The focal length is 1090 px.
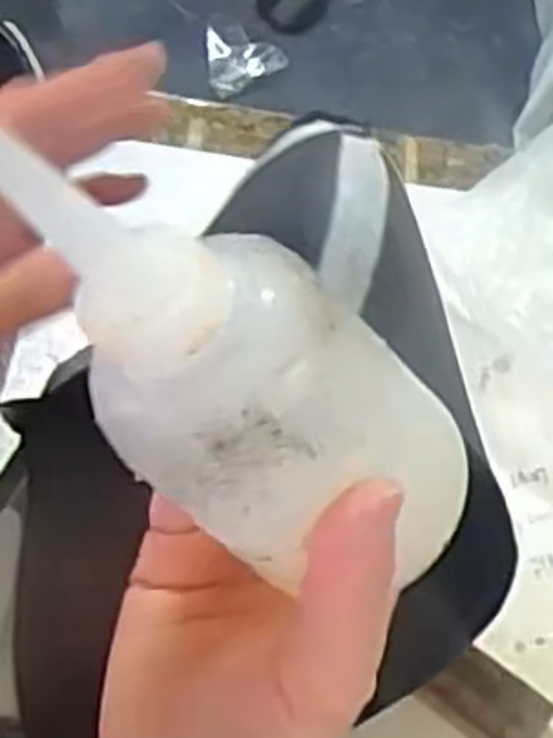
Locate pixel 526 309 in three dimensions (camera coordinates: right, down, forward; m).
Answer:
(0.114, -0.027, 0.492)

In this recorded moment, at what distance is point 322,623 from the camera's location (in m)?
0.249

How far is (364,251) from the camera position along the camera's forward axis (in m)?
0.310

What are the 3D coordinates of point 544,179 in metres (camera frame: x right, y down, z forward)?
(0.134, -0.094, 0.532)

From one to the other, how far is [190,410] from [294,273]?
3.7cm

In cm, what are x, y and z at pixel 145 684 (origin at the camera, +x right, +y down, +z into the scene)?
(-3.5, 8.4, 30.4)

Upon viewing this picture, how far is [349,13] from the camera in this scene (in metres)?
0.663

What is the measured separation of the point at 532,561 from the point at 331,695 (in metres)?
0.226

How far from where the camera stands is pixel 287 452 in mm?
226

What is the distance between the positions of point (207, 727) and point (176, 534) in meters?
0.054

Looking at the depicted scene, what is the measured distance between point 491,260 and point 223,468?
0.311 meters

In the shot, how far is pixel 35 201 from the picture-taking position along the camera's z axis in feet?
0.637

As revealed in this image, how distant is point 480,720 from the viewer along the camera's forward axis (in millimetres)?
415

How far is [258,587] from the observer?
12.27 inches

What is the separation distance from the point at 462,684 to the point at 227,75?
1.189 ft

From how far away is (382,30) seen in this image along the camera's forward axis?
660 millimetres

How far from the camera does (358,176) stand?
31.6 centimetres

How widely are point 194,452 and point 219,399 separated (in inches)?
0.50
